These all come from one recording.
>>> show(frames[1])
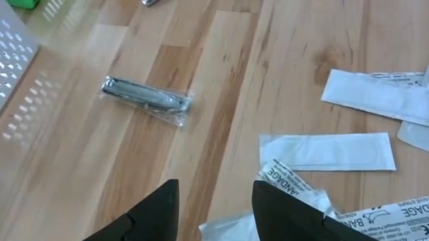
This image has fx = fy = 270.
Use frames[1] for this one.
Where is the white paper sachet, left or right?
Right
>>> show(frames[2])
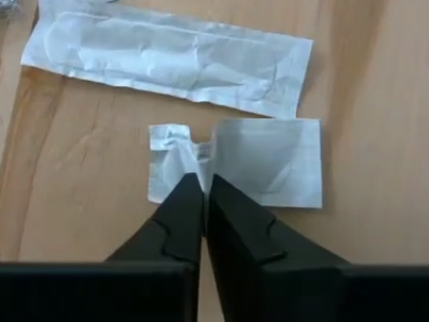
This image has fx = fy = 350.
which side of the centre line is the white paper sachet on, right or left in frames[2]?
Left
